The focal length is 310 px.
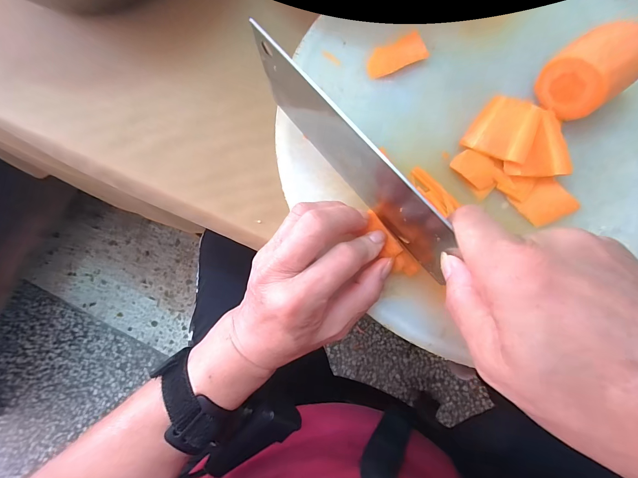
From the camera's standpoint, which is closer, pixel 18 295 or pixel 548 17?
pixel 548 17

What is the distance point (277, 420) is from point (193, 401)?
6.5 cm

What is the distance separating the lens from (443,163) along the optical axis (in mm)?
232

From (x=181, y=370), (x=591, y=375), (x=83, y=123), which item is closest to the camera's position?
(x=591, y=375)

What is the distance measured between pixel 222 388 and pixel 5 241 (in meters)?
0.896

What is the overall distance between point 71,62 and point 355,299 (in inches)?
11.97

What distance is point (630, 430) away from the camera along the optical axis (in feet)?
0.290

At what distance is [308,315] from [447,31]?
0.253 metres

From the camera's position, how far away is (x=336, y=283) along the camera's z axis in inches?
6.82

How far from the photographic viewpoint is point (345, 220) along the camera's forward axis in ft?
0.591

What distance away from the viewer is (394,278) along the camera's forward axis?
0.213 meters

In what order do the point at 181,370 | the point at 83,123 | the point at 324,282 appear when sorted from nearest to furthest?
the point at 324,282
the point at 181,370
the point at 83,123

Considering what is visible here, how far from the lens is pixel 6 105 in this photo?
0.256 m

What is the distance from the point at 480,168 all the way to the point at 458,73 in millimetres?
83

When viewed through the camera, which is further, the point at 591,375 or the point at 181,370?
the point at 181,370

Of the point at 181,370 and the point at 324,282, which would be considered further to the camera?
the point at 181,370

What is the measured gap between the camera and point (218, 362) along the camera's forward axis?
210 millimetres

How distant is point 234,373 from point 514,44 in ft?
1.081

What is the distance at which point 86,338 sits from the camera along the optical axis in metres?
0.913

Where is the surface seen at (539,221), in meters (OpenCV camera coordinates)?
(0.156, -0.012, 0.222)

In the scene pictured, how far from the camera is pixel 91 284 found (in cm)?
95.2

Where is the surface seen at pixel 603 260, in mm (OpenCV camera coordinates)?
(95, 7, 105)

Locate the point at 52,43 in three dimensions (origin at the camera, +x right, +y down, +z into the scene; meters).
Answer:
(-0.225, -0.166, 0.265)
